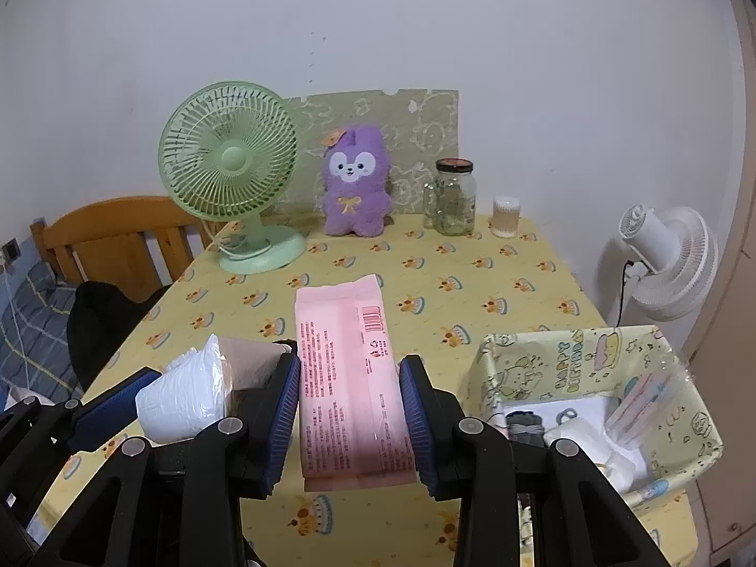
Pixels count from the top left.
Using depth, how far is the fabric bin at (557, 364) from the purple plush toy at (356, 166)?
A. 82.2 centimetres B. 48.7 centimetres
B
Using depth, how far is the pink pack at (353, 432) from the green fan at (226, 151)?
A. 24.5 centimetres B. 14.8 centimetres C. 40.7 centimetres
C
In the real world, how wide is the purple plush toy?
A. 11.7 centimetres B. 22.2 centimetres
A
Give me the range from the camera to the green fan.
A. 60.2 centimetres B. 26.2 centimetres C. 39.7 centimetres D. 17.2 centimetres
C
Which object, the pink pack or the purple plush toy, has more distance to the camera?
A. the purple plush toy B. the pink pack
A
